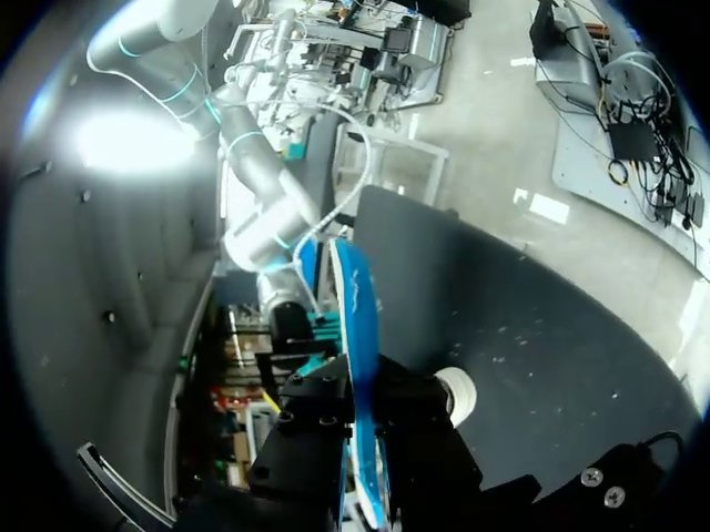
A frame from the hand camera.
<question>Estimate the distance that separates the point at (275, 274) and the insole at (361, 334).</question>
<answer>0.37 m</answer>
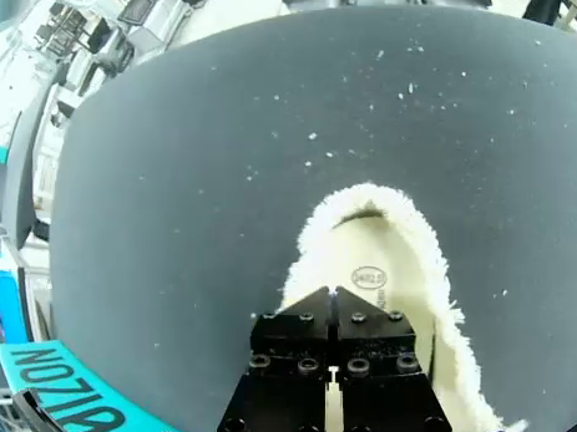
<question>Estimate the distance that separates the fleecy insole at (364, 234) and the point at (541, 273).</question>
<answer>0.12 m</answer>
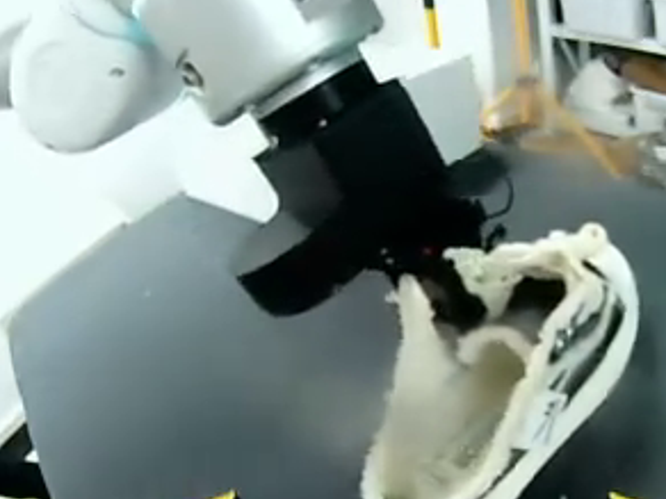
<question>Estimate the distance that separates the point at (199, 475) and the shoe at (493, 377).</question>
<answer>0.23 m</answer>
